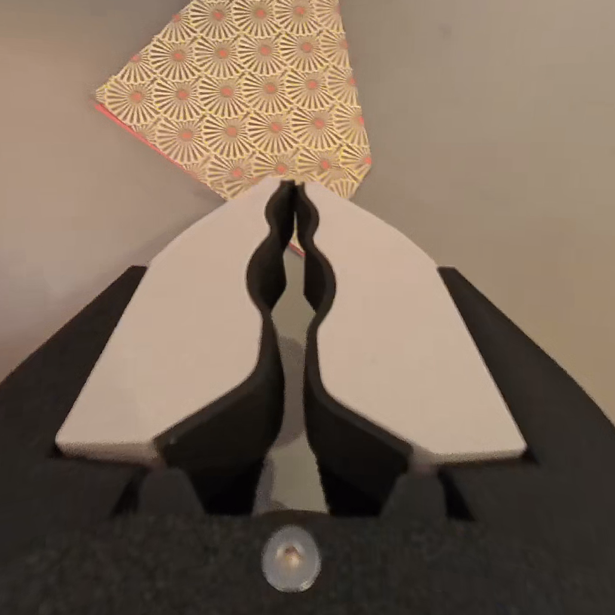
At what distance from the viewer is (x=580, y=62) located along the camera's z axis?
21.1 cm

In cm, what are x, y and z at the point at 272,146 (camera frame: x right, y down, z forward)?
(-1.4, -6.8, 18.7)

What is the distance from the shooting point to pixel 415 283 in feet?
0.301

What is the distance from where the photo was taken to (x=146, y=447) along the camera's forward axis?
2.62 inches

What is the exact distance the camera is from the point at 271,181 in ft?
0.380

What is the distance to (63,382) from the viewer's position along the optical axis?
0.240 ft

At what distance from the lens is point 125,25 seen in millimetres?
182

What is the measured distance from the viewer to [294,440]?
0.586 feet

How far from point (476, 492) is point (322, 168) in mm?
149

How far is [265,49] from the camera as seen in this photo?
19.0 cm

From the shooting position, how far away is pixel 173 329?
8.1 centimetres

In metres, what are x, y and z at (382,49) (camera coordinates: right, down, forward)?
(0.033, -0.117, 0.198)

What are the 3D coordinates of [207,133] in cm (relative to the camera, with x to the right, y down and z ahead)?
(-4.1, -7.2, 18.3)
